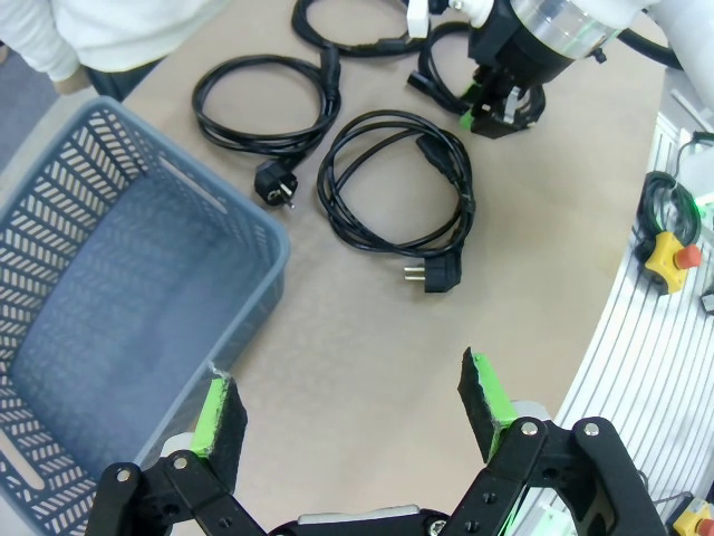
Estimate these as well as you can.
Prompt: Compute the depth of pixel x=572, y=279 in camera coordinates. [mm]
Response: 404

Prompt: Compute the depth of pixel x=116, y=258 in camera coordinates. [mm]
Response: 358

Prompt: Compute the depth of the yellow stop-button box at x=666, y=250 in camera coordinates. [mm]
Response: 530

Prompt: Compute the depth of pixel x=184, y=306 in camera coordinates. [mm]
Response: 357

Prompt: Compute the depth of pixel x=108, y=456 in camera coordinates. [mm]
Response: 316

